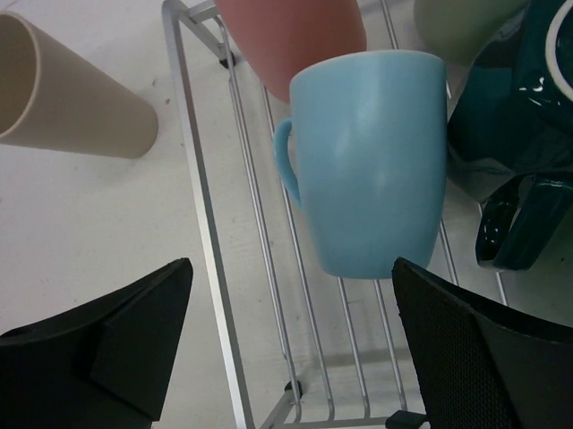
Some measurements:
| depth of the point at (260, 363) | 30.0 cm |
| sensor-to-point at (69, 413) distance | 7.1 cm |
| deeper object, the point at (457, 395) vs the point at (456, 140) | the point at (456, 140) |
| the point at (456, 140) to the point at (457, 395) straight line | 12.6 cm |
| farther from lens, the point at (251, 361) or the point at (530, 203) | the point at (251, 361) |
| direct distance the point at (260, 363)–the point at (69, 413) | 24.4 cm |
